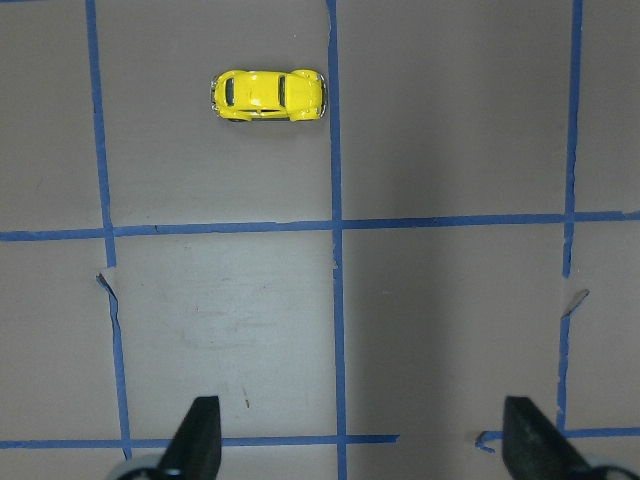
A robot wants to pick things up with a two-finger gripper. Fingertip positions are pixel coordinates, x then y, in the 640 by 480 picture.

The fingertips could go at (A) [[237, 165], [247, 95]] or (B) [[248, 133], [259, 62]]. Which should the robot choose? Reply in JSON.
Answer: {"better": "B", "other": "finger_hits_object"}

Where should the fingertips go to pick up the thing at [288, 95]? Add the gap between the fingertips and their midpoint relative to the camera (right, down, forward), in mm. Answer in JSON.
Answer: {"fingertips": [[268, 65], [270, 129]], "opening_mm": 62, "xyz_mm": [-53, -144, 462]}

